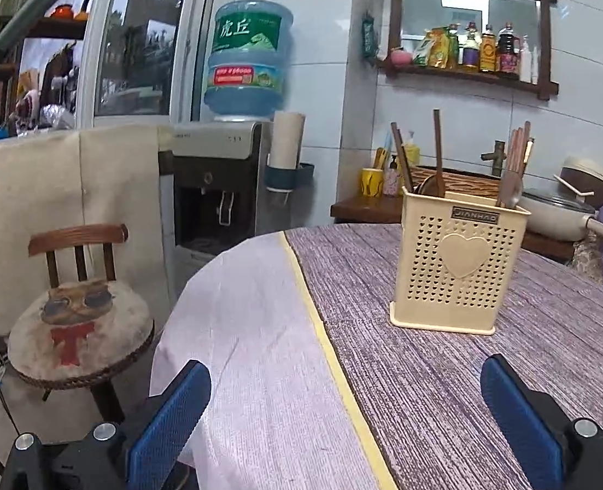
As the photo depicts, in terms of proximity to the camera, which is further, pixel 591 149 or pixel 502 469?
pixel 591 149

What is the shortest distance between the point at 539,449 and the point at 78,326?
65.2cm

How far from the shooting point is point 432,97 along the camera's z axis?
124.6 centimetres

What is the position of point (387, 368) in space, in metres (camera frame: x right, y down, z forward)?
(0.080, 0.117, 0.296)

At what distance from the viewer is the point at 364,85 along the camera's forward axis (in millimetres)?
1188

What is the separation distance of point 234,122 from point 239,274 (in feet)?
1.882

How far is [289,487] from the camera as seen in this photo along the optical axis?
0.172m

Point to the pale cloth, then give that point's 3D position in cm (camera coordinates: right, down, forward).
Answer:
[256,334], at (-4.9, 9.4, 34.6)

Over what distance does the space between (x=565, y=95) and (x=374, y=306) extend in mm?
1343

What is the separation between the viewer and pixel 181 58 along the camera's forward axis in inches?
39.19

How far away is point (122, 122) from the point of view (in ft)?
2.886

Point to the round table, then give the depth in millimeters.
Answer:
(589, 366), 261 millimeters

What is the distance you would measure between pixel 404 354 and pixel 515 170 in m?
0.262

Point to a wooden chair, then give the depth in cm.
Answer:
(81, 311), 54.6 cm

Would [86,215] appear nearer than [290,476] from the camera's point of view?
No

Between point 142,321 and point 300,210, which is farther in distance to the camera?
point 300,210

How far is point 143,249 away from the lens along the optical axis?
3.281ft

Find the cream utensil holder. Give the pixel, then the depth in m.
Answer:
(459, 269), 0.332 m

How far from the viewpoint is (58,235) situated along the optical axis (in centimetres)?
62.8

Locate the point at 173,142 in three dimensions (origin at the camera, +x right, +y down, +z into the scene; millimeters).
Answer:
(-419, -329, 992)

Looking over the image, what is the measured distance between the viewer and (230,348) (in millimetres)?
321
